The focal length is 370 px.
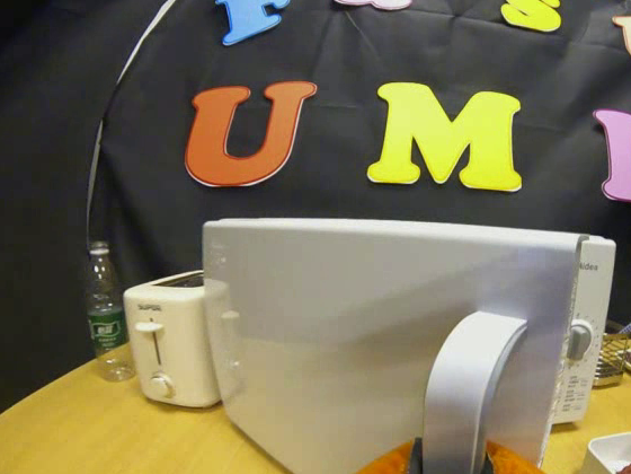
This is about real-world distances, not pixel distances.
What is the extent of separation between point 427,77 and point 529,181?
1.239 ft

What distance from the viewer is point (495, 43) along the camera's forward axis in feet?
2.434

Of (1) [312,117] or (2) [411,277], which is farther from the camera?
(1) [312,117]

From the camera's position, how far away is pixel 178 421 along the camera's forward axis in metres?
0.357

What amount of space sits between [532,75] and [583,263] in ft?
2.423

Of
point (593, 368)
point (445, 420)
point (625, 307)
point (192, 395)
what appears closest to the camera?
point (445, 420)

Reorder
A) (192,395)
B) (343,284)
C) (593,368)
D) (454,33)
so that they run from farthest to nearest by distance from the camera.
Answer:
1. (454,33)
2. (192,395)
3. (593,368)
4. (343,284)

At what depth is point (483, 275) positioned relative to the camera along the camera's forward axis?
0.384 ft

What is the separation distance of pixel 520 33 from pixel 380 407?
3.440 feet

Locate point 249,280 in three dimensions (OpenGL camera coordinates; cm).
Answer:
(-4.6, -3.1, -24.3)

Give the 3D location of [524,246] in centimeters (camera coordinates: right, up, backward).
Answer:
(7.0, -0.2, -10.7)

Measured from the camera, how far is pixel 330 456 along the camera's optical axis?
0.183 m

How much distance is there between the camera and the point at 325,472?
191 mm

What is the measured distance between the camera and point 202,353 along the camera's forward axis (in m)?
0.387

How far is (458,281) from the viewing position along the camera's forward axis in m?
0.124

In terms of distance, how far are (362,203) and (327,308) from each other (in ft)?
2.022

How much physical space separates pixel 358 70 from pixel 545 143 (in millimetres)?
491

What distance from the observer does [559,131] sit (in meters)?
0.687

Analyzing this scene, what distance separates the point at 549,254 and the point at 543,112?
32.72 inches

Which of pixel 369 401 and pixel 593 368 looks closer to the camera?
pixel 369 401

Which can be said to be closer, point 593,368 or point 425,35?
point 593,368

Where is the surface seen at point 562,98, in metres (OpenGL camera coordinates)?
(0.559, 0.430, -0.690)

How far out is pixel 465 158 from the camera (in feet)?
2.426
